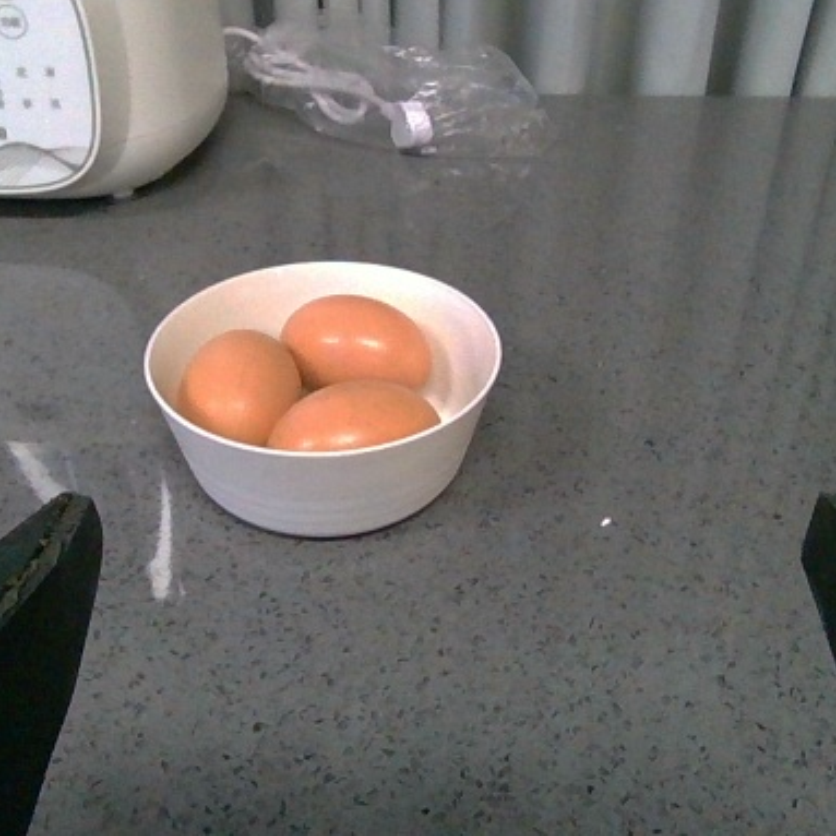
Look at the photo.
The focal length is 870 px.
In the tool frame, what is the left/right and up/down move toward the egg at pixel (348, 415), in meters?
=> 0.014 to the left and 0.087 down
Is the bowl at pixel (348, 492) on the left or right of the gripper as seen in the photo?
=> left
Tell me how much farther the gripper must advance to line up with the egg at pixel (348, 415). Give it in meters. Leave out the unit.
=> 0.139
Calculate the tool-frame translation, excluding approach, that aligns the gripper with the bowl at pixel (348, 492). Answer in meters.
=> 0.014 to the left and 0.103 down
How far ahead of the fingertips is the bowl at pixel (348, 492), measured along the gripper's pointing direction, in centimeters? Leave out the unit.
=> 12.3
